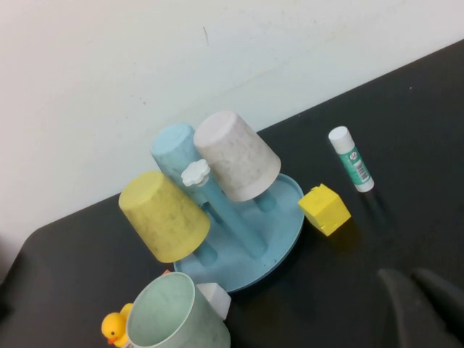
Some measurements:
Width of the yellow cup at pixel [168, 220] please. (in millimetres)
I'd estimate 53 mm.
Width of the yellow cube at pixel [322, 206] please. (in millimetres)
I'd estimate 41 mm.
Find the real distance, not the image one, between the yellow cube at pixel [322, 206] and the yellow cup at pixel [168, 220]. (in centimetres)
The distance is about 13.7 cm.
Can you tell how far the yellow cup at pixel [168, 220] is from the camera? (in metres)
0.369 m, roughly.
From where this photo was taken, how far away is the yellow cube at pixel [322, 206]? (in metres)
Maybe 0.390 m.
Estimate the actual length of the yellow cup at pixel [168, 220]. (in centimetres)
around 8.2 cm
